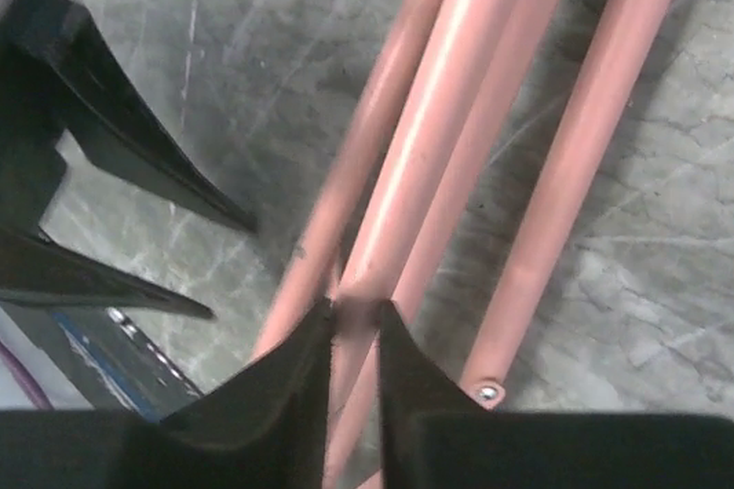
lateral delta fingertips to the pink pole at 468,159
In cm, please. right 2.9
How far should the end effector advance along its axis to be level with the pink pole at 468,159? In cm, please. Digits only. 3.2
